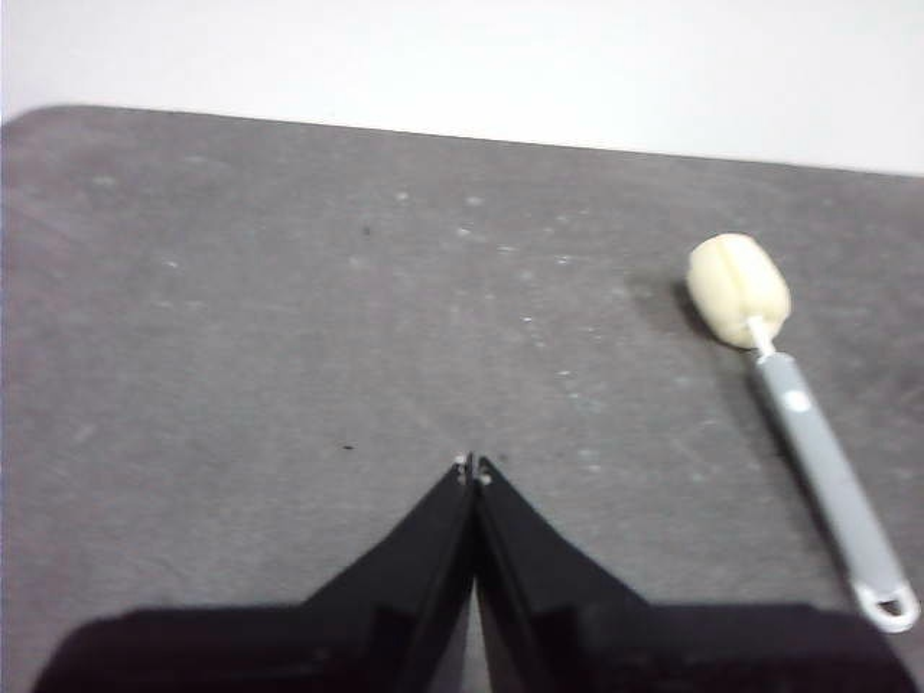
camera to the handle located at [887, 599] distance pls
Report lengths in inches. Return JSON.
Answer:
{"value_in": 10.3}
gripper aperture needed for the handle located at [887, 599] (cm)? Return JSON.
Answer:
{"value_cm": 2.0}
